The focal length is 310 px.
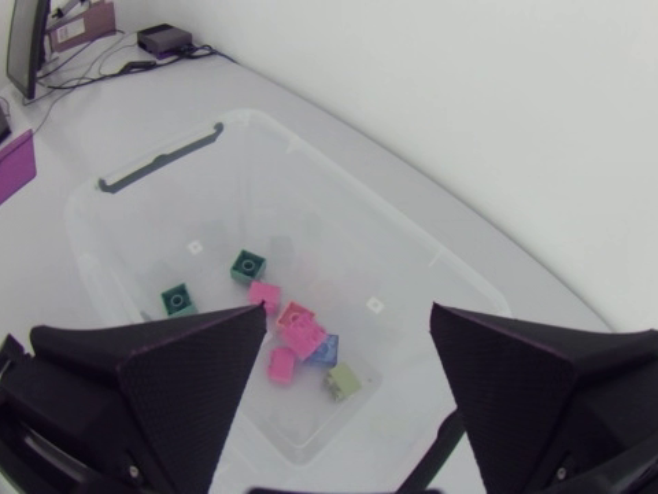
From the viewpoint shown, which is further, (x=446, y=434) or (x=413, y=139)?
(x=413, y=139)

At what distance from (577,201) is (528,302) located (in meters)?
0.174

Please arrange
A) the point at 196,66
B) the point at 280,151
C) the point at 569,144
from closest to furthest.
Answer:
the point at 280,151
the point at 569,144
the point at 196,66

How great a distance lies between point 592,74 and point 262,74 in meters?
0.691

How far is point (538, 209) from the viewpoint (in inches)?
16.31

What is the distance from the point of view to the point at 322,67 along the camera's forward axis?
547 mm

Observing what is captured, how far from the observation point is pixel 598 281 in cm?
38.5

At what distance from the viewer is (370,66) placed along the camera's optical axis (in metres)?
0.479

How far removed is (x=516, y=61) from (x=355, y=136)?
0.323 m

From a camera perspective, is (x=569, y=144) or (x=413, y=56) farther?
(x=413, y=56)

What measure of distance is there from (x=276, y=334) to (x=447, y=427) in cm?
22.6

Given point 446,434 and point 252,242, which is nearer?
point 446,434

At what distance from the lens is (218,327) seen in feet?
0.242

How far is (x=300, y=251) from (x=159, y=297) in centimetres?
17.9

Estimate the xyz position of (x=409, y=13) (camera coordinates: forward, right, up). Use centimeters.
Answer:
(37.2, 11.8, 36.2)

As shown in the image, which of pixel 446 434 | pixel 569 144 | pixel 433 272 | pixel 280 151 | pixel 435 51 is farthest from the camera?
pixel 435 51

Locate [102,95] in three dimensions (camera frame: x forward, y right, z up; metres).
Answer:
(0.552, -0.573, 0.360)

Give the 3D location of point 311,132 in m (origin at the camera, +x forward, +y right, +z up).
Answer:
(0.547, -0.034, 0.210)

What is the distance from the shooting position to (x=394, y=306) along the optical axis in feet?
0.816

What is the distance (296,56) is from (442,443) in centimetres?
68.1

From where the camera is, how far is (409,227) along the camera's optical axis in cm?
20.8

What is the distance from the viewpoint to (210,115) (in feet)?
1.764

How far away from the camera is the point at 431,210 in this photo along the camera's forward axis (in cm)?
47.2
